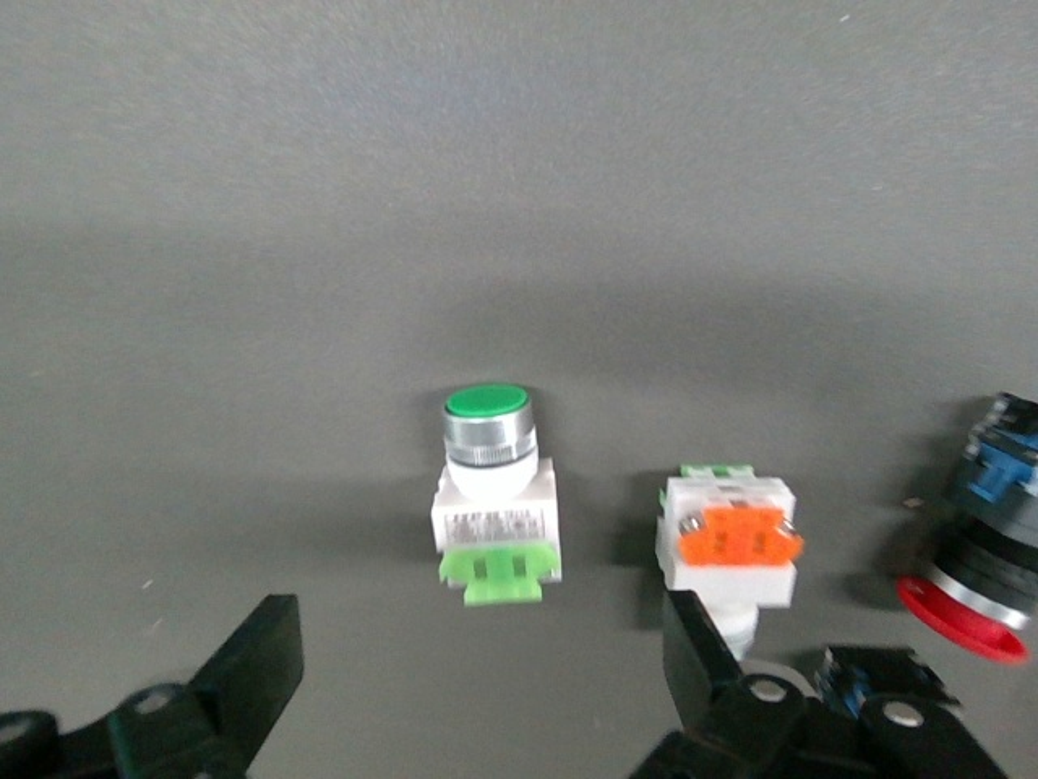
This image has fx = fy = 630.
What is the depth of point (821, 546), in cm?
21.9
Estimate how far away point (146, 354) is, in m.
0.197
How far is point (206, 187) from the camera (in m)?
0.180
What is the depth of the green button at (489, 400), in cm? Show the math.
Physical span: about 2.4 cm
Opposite edges: (446, 403), (527, 398)
Span in the image = sqrt((527 - 446)^2 + (403 - 398)^2) = 81 px
Depth = focal length * physical span / span in the image = 630 * 2.4 / 81 = 18.7 cm
